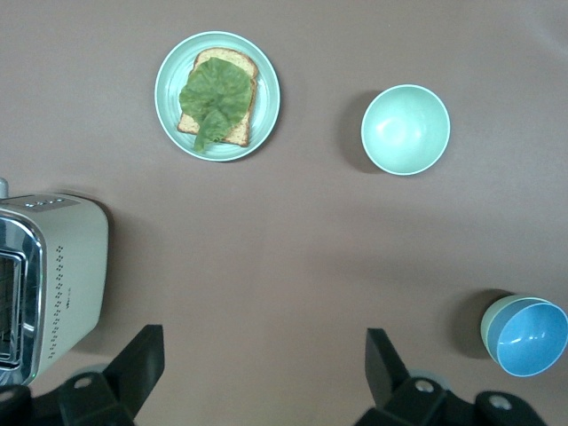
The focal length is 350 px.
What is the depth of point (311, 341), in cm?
63.4
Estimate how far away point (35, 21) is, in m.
0.549
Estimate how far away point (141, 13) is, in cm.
54.7
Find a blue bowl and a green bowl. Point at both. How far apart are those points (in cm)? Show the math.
Blue bowl: pixel (533, 341), depth: about 59.6 cm
Green bowl: pixel (491, 319), depth: about 57.3 cm
Gap in the image plane: about 9.9 cm
Depth gap = 59.6 - 57.3 = 2.3 cm
Total distance = sqrt(gap in the image plane^2 + depth gap^2) = sqrt(9.9^2 + 2.3^2) = 10.2 cm
